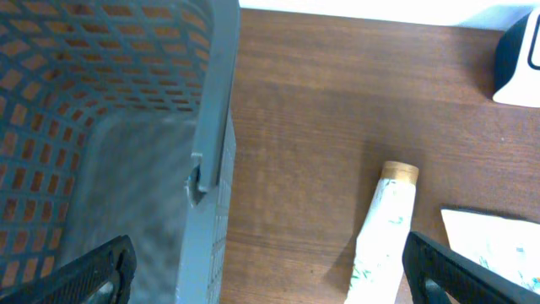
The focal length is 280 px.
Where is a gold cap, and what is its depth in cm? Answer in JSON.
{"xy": [400, 171], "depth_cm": 38.7}
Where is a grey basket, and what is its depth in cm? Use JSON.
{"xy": [119, 147], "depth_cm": 41.6}
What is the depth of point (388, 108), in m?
0.456
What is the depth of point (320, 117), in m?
0.458
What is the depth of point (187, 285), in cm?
14.8
